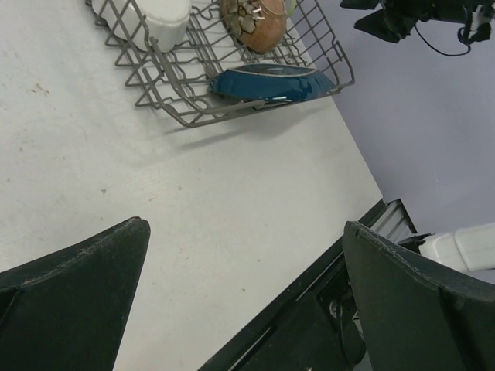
Quick one: lateral offset from the jaws to the blue dish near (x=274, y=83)?
Answer: right by 29 mm
Identify whether the rack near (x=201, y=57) is left or right of the gripper in the image.
Answer: left
How far forward is the rack, measured from the fingertips along where the gripper points?
Answer: 414 mm
